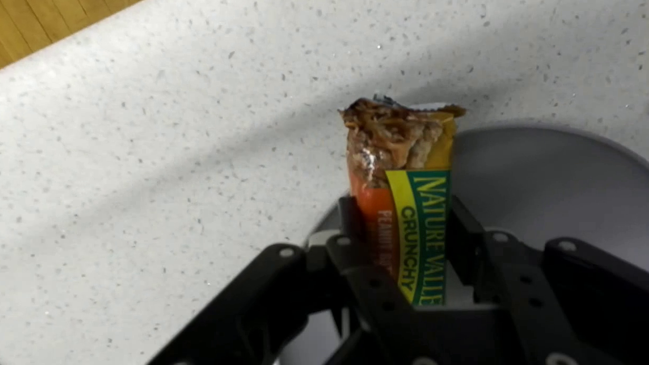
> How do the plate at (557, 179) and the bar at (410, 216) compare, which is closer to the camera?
the bar
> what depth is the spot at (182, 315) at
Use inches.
9.6 inches
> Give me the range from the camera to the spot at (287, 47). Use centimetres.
20.0 centimetres
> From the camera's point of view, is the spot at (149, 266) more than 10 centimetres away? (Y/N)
Y
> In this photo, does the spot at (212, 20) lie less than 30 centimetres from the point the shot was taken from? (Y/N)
Y
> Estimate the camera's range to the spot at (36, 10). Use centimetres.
19.5 centimetres
